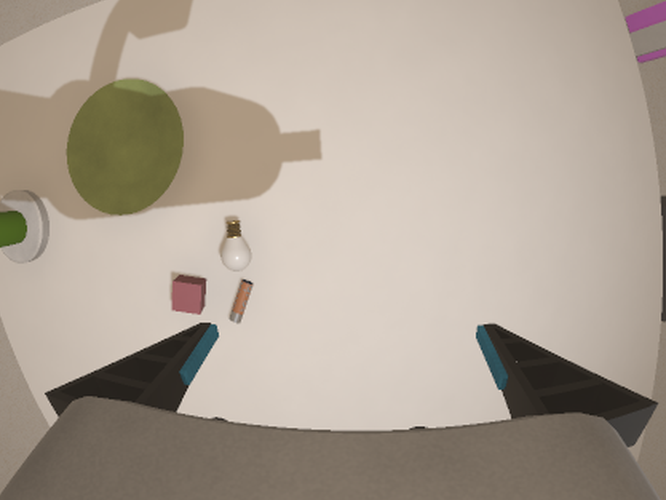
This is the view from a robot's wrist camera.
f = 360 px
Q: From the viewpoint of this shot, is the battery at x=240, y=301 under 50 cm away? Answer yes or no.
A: yes
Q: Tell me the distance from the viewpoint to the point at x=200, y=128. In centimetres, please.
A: 38.1
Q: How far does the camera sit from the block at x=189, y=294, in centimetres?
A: 37.3
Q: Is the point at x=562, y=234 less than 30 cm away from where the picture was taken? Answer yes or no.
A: no
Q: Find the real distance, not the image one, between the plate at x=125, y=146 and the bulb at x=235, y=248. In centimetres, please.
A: 18.1
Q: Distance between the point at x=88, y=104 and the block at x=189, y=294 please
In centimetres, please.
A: 25.1
